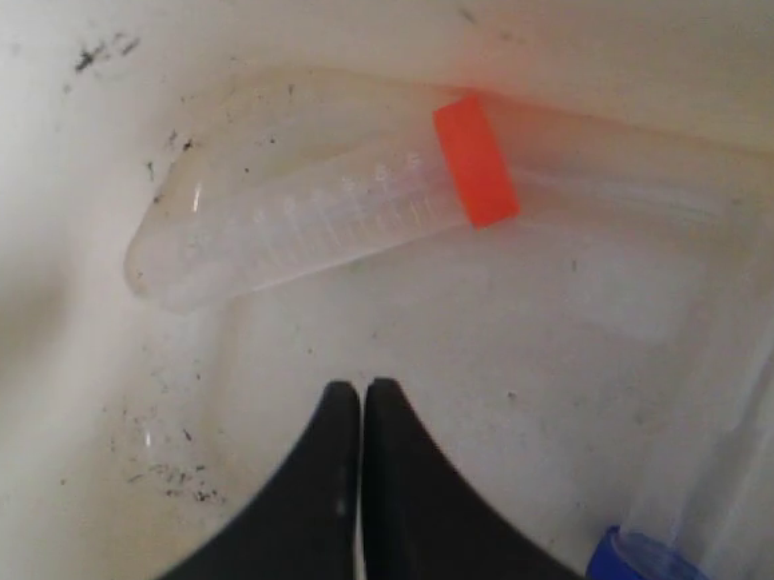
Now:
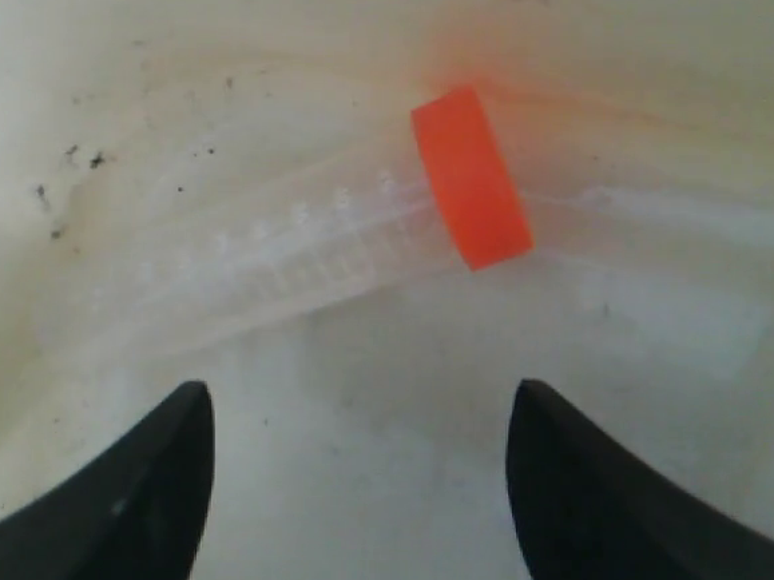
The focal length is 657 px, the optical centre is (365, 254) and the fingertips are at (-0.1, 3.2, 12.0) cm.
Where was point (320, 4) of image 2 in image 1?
[365, 33]
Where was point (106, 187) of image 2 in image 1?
[192, 166]
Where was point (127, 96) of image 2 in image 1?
[217, 97]
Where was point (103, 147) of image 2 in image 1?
[193, 135]
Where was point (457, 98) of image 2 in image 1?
[466, 103]
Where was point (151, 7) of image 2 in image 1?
[243, 32]
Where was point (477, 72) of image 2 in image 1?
[481, 85]
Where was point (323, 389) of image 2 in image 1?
[358, 323]
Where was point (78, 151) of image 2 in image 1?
[177, 137]
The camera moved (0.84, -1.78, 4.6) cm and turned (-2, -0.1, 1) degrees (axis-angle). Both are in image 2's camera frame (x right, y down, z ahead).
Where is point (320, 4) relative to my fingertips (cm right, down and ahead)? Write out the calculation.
Same point in image 1: (365, 33)
Lens distortion: small
With the camera's turn undone = (365, 33) rotated by (2, 0.1, -1) degrees = (362, 7)
Parallax in x = 362 - 320 = 42 px
Pixels from centre = 362 - 365 = -3 px
Depth = (focal length * move right - pixels from centre * move ahead) / parallax = (657 * 0.84 - (-3) * 4.6) / 42 = (551.88 - (-13.8)) / 42 = 565.68 / 42 = 13.5 cm
Right of the camera = (x - centre x) * depth / focal length = (320 - 365) * 13.5 / 657 = -0.9 cm
Down from the camera = (y - centre y) * depth / focal length = (4 - 254) * 13.5 / 657 = -5.1 cm
From the fingertips = (right, down, depth) - fingertips = (-0.9, -5.1, 13.5) - (-0.1, 3.2, 12.0) = (-0.8, -8.3, 1.5) cm
Would closing now pinch that exact spot? no
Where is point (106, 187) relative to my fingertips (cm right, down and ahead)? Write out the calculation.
Same point in image 1: (192, 166)
Lens distortion: small
With the camera's turn undone = (192, 166) rotated by (2, 0.1, -1) degrees = (191, 146)
Parallax in x = 191 - 106 = 85 px
Pixels from centre = 191 - 365 = -174 px
Depth = (focal length * move right - pixels from centre * move ahead) / parallax = (657 * 0.84 - (-174) * 4.6) / 85 = (551.88 - (-800.4)) / 85 = 1352.28 / 85 = 15.9 cm
Right of the camera = (x - centre x) * depth / focal length = (106 - 365) * 15.9 / 657 = -6.3 cm
Down from the camera = (y - centre y) * depth / focal length = (187 - 254) * 15.9 / 657 = -1.6 cm
From the fingertips = (right, down, depth) - fingertips = (-6.3, -1.6, 15.9) - (-0.1, 3.2, 12.0) = (-6.2, -4.8, 3.9) cm
Would closing now pinch that exact spot? no
